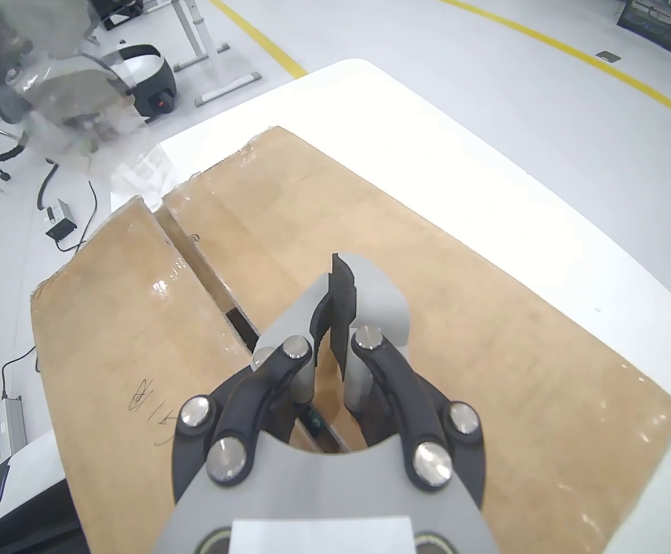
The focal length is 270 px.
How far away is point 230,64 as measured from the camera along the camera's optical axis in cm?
190.1

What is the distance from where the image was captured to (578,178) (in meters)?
1.081

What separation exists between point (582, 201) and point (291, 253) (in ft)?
4.506

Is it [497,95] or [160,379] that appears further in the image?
[497,95]

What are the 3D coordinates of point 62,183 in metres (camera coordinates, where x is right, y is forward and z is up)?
(-1.651, 1.539, 0.563)

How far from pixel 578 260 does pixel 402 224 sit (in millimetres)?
280

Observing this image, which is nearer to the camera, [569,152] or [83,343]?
[83,343]

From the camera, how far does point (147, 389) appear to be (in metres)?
0.139

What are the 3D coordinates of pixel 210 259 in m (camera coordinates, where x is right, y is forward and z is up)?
(-0.082, 0.177, 0.011)

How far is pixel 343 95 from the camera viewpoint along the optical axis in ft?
1.719

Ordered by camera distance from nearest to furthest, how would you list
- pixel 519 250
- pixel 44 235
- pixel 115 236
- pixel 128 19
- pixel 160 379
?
pixel 160 379, pixel 115 236, pixel 519 250, pixel 44 235, pixel 128 19

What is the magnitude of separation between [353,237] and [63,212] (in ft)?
6.260

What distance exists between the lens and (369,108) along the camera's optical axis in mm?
492

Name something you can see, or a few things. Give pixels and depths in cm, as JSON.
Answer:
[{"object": "box", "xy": [464, 304], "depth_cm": 13.4}]

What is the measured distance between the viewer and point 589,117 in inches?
48.30

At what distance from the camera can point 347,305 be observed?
0.103m

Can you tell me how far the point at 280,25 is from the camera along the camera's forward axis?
211.8 centimetres
